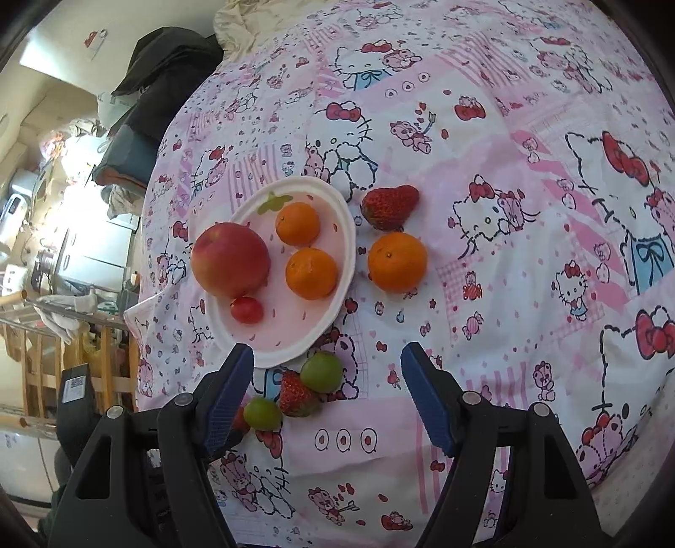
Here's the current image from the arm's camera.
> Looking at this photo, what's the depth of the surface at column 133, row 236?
Estimated at 2184 mm.
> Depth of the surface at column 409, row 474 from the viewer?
Roughly 131 mm from the viewpoint.
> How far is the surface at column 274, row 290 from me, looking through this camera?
Its depth is about 268 mm.
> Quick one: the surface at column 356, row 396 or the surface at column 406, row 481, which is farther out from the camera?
The surface at column 356, row 396 is more distant.
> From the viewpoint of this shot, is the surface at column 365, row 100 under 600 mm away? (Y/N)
Y
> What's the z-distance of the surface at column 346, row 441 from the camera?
Estimated at 166 mm.
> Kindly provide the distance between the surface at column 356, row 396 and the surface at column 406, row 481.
Looks like 77 mm.
